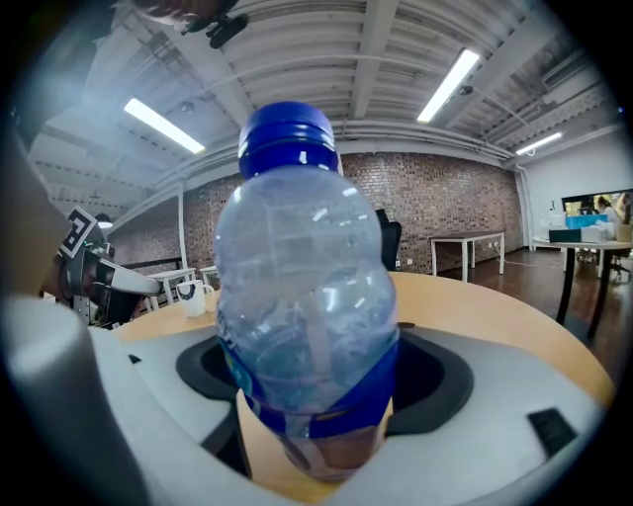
the point at (398, 145) depth (metres) ... 2.22
the point at (191, 233) depth (metres) ... 2.54
the point at (365, 172) depth (metres) ... 2.31
the point at (376, 123) depth (metres) ... 1.73
the point at (422, 267) depth (metres) ... 2.37
the point at (240, 121) depth (metres) ... 1.49
depth at the point at (420, 294) (metres) ... 0.33
the point at (191, 233) distance from the point at (365, 172) (metres) ... 3.55
